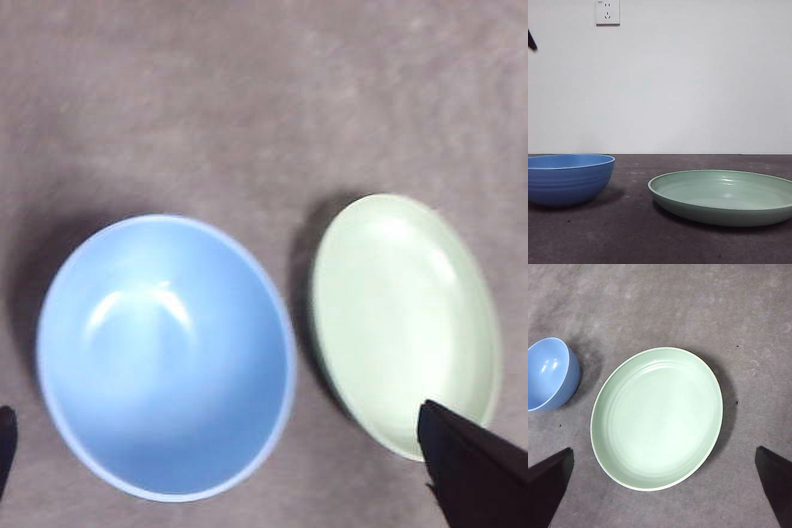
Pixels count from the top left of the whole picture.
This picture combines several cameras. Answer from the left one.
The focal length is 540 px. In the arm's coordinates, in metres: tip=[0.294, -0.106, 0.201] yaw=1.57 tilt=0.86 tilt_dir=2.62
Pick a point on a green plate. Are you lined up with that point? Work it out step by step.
Green plate: pixel (405, 324)
Going straight down, the gripper lands at: (37, 461)
Offset right in the image ~ 0.270 m
Offset up in the image ~ 0.109 m
Image right, in the arm's axes = (cos(yaw), sin(yaw)) = (cos(1.57), sin(1.57)) = (0.001, 1.000)
Image up, in the arm's axes = (-sin(yaw), cos(yaw)) = (-1.000, 0.001)
Move = offset right * image right + offset up * image up = 0.270 * (0.001, 1.000) + 0.109 * (-1.000, 0.001) = (-0.109, 0.270) m
Goal = tip + move = (0.294, -0.106) + (-0.109, 0.270) = (0.185, 0.164) m
Distance to move = sqrt((-0.109)**2 + 0.270**2) = 0.291 m
Lined up (within 0.02 m)? 0.291 >= 0.02, so no
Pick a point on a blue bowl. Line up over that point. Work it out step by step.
Blue bowl: pixel (167, 356)
Going straight down, the gripper lands at: (37, 461)
Offset right in the image ~ 0.063 m
Offset up in the image ~ 0.058 m
Image right, in the arm's axes = (cos(yaw), sin(yaw)) = (cos(1.57), sin(1.57)) = (0.001, 1.000)
Image up, in the arm's axes = (-sin(yaw), cos(yaw)) = (-1.000, 0.001)
Move = offset right * image right + offset up * image up = 0.063 * (0.001, 1.000) + 0.058 * (-1.000, 0.001) = (-0.058, 0.063) m
Goal = tip + move = (0.294, -0.106) + (-0.058, 0.063) = (0.236, -0.043) m
Distance to move = sqrt((-0.058)**2 + 0.063**2) = 0.086 m
Lined up before moving (within 0.02 m)? 0.086 >= 0.02, so no
